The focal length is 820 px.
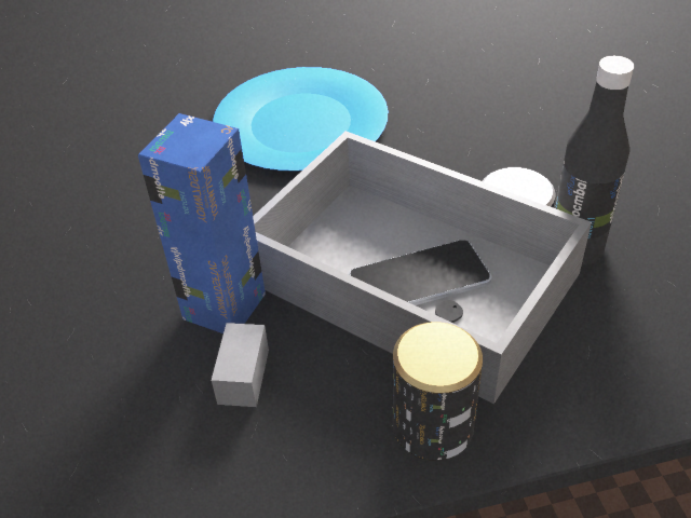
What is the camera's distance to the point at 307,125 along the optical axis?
1.092m

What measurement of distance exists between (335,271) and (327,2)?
2.238ft

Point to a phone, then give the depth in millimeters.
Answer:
(428, 273), 883 millimeters

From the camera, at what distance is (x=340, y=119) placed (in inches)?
43.28

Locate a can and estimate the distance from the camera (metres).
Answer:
[435,390], 0.660 metres

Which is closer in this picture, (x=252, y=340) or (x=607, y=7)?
(x=252, y=340)

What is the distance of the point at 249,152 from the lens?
1043mm

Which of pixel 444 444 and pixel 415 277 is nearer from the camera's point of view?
pixel 444 444

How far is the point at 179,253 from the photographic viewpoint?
0.783 meters

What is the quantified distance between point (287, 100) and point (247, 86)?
0.062 metres

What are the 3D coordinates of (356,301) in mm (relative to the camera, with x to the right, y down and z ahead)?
(11, 42, 802)

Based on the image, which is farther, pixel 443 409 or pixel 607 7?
pixel 607 7

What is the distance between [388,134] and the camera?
1.078 meters

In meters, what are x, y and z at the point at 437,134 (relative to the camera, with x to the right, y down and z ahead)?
(0.120, -0.162, 1.074)

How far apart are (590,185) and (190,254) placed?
0.397 meters

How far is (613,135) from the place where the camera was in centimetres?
78.8

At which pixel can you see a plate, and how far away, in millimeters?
(300, 114), 1110 millimeters

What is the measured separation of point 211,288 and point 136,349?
0.365 feet

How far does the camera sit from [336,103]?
112.6cm

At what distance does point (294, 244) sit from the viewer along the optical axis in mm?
935

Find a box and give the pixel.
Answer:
[205,220]
